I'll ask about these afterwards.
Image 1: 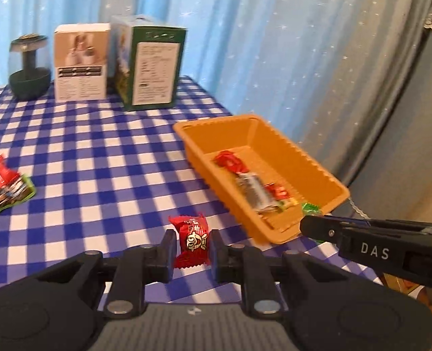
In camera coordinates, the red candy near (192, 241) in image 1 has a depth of 5.6in.
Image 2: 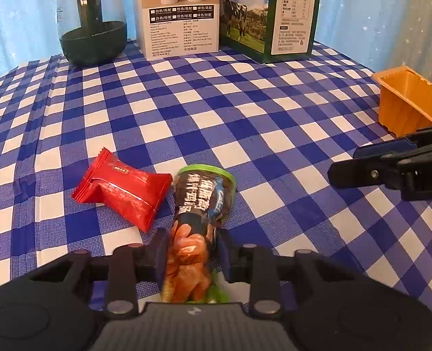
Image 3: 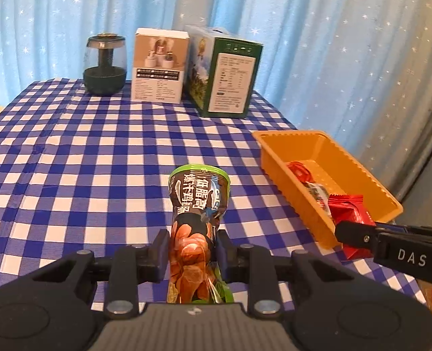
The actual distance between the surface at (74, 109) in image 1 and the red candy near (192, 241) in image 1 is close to 20.3in.
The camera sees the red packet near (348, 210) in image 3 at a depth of 7.8in.
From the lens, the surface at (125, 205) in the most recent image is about 13.7in away.
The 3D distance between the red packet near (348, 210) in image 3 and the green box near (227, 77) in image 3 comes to 17.9in.
